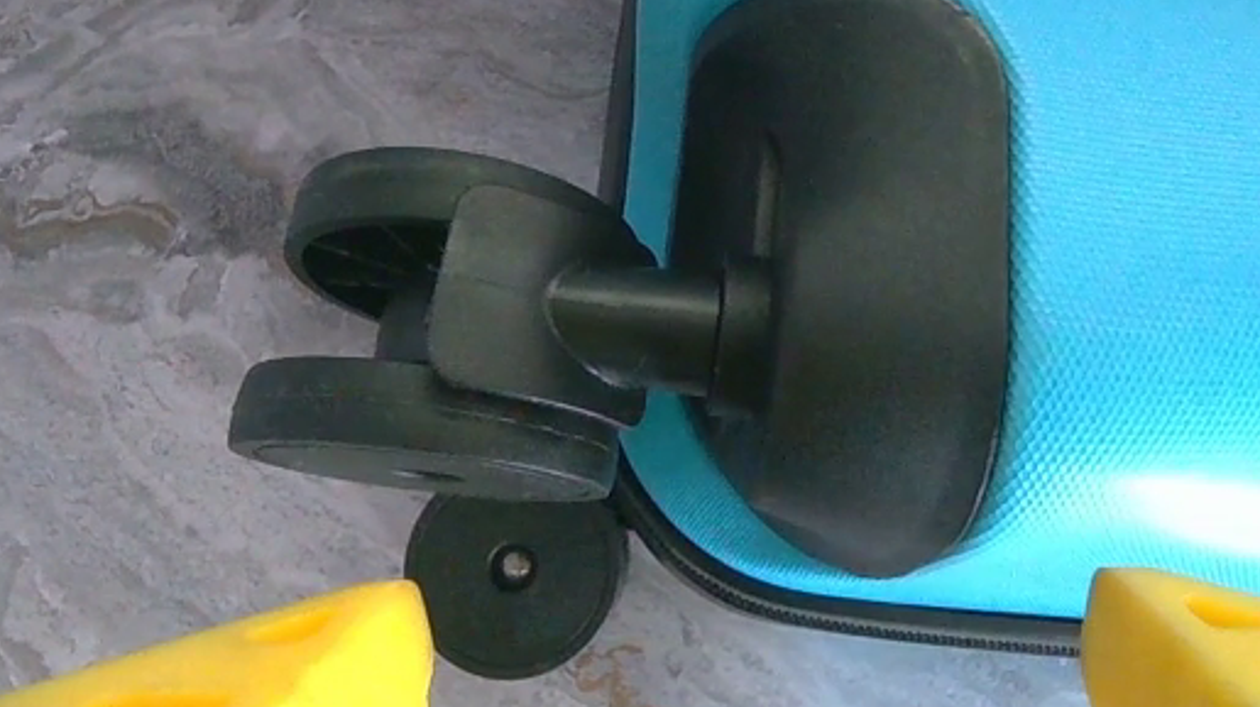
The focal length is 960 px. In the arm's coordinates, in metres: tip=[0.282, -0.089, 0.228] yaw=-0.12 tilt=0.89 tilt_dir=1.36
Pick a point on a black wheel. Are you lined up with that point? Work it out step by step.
Black wheel: pixel (519, 581)
Spot straight below the gripper: (665, 681)
Gap right in the image ≈ -0.042 m
Gap up in the image ≈ 0.025 m
Image right, in the arm's axes = (cos(yaw), sin(yaw)) = (cos(-0.12), sin(-0.12)) = (0.993, -0.120)
Image up, in the arm's axes = (-sin(yaw), cos(yaw)) = (0.120, 0.993)
Move = gap right · image right + gap up · image up = -0.042 · (0.993, -0.120) + 0.025 · (0.120, 0.993) = (-0.039, 0.030) m
Goal = tip + move = (0.282, -0.089) + (-0.039, 0.030) = (0.243, -0.059) m
Length of the move = √((-0.039)² + 0.030²) = 0.049 m
Lined up (within 0.02 m)? 0.049 ≥ 0.02, so no
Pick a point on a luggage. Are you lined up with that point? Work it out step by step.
Luggage: pixel (1058, 148)
Spot straight below the gripper: (665, 681)
Gap right in the image ≈ 0.041 m
Gap up in the image ≈ 0.059 m
Image right, in the arm's axes = (cos(yaw), sin(yaw)) = (cos(-0.12), sin(-0.12)) = (0.993, -0.120)
Image up, in the arm's axes = (-sin(yaw), cos(yaw)) = (0.120, 0.993)
Move = gap right · image right + gap up · image up = 0.041 · (0.993, -0.120) + 0.059 · (0.120, 0.993) = (0.048, 0.054) m
Goal = tip + move = (0.282, -0.089) + (0.048, 0.054) = (0.330, -0.035) m
Length of the move = √(0.048² + 0.054²) = 0.072 m
Lined up (within 0.02 m)? 0.072 ≥ 0.02, so no
